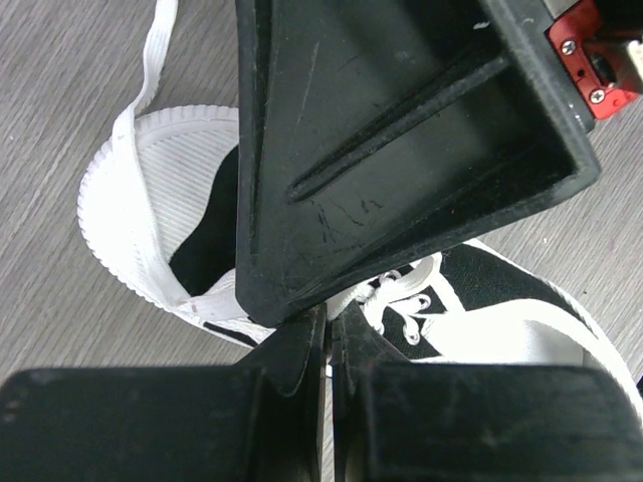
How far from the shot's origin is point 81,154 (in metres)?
0.199

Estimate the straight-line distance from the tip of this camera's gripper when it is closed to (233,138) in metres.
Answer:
0.072

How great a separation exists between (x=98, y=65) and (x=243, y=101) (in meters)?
0.153

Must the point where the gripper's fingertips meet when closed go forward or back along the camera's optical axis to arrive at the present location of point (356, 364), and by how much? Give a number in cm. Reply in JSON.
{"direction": "back", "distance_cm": 6.8}

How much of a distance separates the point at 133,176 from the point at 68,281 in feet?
0.247

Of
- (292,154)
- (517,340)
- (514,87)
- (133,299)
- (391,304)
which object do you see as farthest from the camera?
(133,299)

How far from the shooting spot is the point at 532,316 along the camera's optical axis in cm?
16.2

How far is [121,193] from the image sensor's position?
0.541ft

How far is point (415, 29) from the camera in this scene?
0.229 ft

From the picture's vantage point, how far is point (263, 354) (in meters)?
0.088

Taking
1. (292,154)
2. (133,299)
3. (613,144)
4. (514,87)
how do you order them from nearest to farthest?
(514,87) < (292,154) < (133,299) < (613,144)

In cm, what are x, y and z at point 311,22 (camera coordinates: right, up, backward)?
(-0.2, 3.7, -7.3)

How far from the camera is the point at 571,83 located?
6.8cm

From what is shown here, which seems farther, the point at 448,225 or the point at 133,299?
the point at 133,299

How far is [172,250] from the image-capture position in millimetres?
170

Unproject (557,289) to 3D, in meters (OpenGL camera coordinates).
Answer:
(0.098, -0.020, -0.177)

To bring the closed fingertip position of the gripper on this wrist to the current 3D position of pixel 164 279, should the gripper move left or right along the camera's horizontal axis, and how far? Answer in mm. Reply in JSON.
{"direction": "left", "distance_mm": 62}

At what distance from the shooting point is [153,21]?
0.641 ft

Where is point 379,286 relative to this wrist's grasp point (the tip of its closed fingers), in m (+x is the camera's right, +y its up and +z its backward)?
(0.020, 0.002, -0.007)

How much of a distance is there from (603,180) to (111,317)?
26.9 cm

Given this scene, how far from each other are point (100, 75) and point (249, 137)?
0.151 metres

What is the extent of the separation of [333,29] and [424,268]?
9.8 centimetres

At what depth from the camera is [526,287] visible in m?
0.165

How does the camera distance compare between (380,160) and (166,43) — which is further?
(166,43)

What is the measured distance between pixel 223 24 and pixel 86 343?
16.3 cm

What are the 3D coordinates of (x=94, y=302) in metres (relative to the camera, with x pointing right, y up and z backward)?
(-0.107, -0.029, -0.207)

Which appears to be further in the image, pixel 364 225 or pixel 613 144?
pixel 613 144
